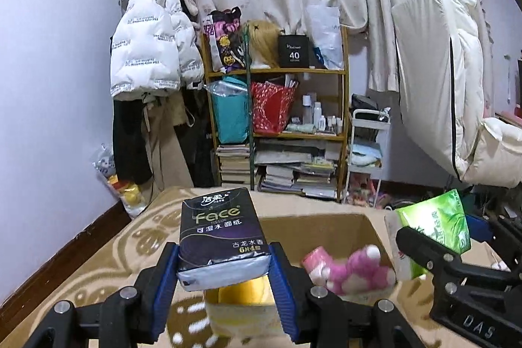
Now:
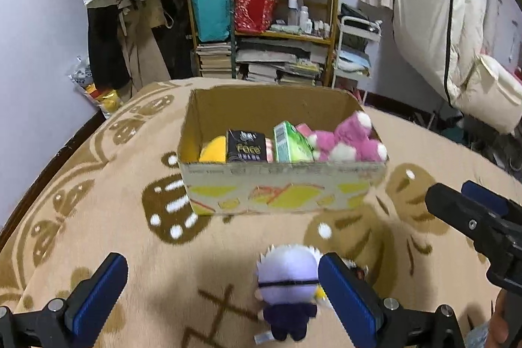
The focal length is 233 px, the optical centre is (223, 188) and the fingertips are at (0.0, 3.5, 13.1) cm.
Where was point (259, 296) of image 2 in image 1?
out of view
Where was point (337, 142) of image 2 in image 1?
[349, 274]
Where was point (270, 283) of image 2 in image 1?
out of view
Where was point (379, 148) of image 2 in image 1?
[388, 274]
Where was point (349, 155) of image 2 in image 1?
[361, 285]
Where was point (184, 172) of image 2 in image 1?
[207, 304]
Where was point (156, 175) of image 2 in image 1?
[178, 296]
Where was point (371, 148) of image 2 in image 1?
[381, 277]
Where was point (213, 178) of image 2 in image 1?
[235, 313]
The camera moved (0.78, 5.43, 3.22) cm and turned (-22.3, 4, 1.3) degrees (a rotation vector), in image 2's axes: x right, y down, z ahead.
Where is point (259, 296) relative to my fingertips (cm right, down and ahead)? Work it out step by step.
In image 1: out of view, so can't triangulate
Depth ≈ 23.9 cm
Right of the camera ≈ 4.1 cm
Down from the camera ≈ 12.2 cm
From the fingertips = (right, down, depth) - fingertips = (4.1, 12.2, 23.9) - (0.0, 3.5, 13.1) = (4.1, 8.7, 10.8) cm
If I closed now, would that point be between the fingertips? no
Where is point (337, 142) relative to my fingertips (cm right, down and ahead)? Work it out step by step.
In image 1: (349, 274)
Lens distortion: too large to triangulate
Depth ≈ 24.8 cm
Right of the camera ≈ 13.6 cm
Down from the camera ≈ -5.5 cm
From the fingertips = (right, down, depth) - fingertips = (13.6, -5.5, 24.8) - (0.0, 3.5, 13.1) = (13.6, -9.0, 11.7) cm
If I closed now, would that point be between the fingertips? no
